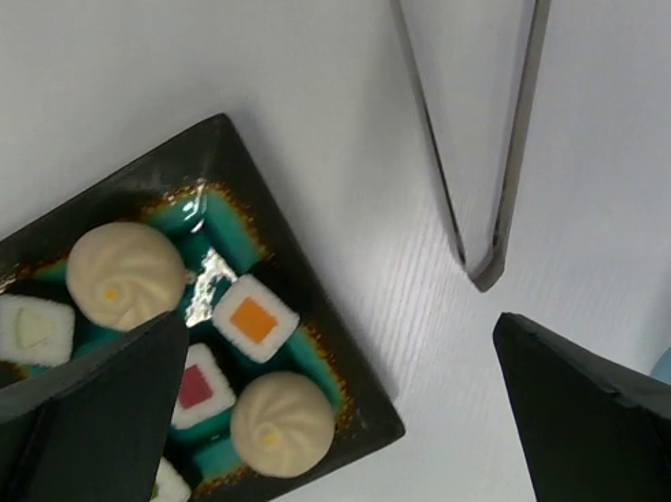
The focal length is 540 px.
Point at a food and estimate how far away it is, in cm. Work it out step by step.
Pixel: (284, 415)
Opposite edges: (246, 388), (318, 461)
Apparent span = sqrt((318 - 246)^2 + (461 - 388)^2) = 103 px
True span: about 5.6 cm
Distance = focal length * true span / apparent span = 540 * 5.6 / 103 = 29.4 cm
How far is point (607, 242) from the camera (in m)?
0.30
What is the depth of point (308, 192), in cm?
29.8
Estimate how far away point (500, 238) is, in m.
0.30
